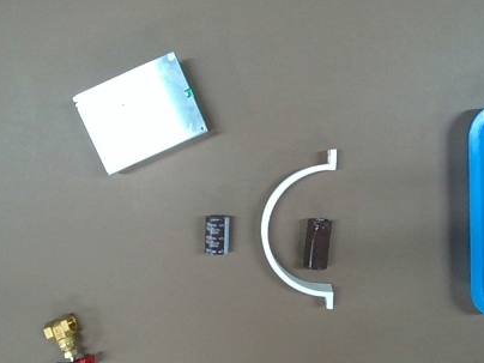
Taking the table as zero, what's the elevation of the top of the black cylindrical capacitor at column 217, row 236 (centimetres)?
Approximately 2.8cm

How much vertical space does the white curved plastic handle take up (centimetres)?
Approximately 2.6cm

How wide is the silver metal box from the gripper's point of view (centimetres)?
Approximately 13.0cm

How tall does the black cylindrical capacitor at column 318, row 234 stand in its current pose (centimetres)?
Approximately 2.5cm

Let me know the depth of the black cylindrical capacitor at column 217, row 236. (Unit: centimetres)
Approximately 56.9cm

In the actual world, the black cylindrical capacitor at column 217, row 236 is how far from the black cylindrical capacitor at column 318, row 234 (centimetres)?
Approximately 12.3cm

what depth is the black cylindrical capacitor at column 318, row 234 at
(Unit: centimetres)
Approximately 57.1cm

